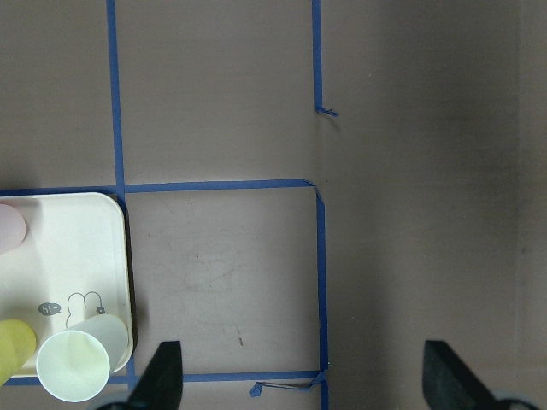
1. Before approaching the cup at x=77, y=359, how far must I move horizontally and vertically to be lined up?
Left: 0.250 metres; down: 0.157 metres
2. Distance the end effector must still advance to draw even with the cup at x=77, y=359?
Approx. 0.290 metres
